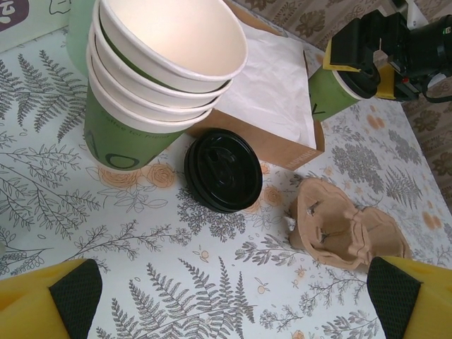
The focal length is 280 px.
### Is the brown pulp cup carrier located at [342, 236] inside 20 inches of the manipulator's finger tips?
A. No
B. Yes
B.

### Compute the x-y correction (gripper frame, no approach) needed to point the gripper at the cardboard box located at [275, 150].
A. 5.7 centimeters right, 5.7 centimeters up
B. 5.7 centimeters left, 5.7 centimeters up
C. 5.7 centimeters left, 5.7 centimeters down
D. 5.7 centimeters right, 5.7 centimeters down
D.

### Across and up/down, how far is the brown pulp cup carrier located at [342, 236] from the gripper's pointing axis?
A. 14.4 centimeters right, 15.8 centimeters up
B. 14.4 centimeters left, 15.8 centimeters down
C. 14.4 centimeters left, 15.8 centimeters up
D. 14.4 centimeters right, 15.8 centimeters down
D.

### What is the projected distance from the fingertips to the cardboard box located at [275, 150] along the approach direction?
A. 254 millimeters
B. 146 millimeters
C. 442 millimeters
A.

